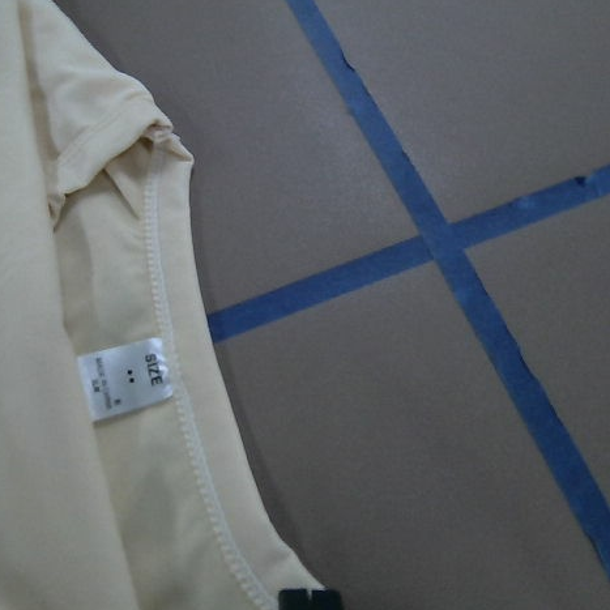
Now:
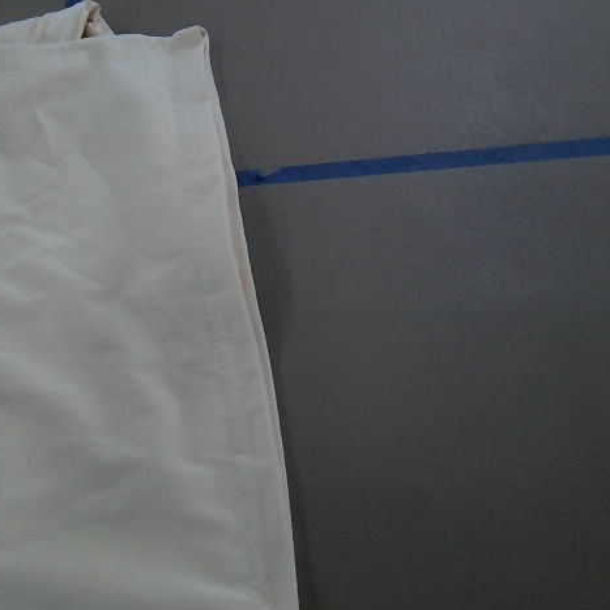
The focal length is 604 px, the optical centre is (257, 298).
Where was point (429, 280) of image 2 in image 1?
out of view
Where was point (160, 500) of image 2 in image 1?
out of view
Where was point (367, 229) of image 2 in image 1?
out of view
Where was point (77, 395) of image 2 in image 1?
out of view
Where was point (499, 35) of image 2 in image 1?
out of view
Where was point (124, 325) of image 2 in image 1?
out of view
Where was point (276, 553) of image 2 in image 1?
out of view
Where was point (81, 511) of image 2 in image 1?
out of view
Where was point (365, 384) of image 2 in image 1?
out of view
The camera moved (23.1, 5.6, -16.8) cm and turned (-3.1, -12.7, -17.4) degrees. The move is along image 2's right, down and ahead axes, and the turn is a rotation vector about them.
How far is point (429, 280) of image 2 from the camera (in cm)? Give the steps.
In image 1: out of view, so can't triangulate
Depth ~ 28.7 cm
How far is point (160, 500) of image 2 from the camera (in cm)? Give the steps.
In image 1: out of view, so can't triangulate
Depth ~ 27.0 cm
